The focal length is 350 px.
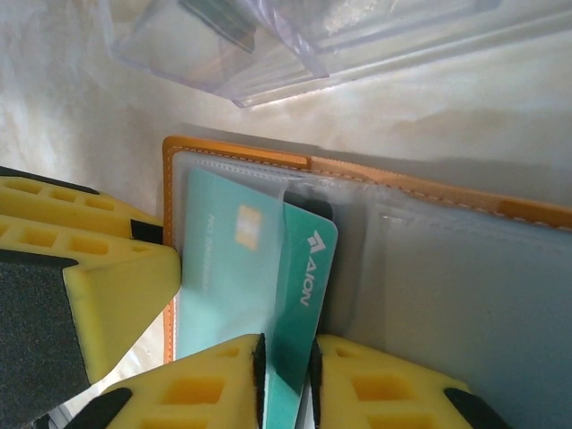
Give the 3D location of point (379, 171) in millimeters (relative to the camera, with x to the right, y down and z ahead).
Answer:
(21, -9, 79)

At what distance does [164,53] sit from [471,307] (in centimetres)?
11.9

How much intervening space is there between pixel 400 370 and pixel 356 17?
7.5 centimetres

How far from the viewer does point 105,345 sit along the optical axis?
0.093 metres

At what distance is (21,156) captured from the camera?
0.769 ft

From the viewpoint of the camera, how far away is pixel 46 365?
0.286 ft

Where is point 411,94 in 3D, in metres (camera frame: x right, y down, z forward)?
(0.026, -0.025, 0.073)

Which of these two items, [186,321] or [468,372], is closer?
[468,372]

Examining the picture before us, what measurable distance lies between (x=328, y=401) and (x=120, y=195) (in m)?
0.131

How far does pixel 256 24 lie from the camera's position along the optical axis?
3.72 inches

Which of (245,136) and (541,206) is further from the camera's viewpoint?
(245,136)

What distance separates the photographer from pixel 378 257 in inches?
3.15

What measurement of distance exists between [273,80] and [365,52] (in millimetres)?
27

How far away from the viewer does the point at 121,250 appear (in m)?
0.102

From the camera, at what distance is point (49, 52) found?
0.178 meters

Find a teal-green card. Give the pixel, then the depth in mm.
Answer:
(304, 269), 84 mm

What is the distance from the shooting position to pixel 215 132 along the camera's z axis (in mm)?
112

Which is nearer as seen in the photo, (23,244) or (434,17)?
(434,17)
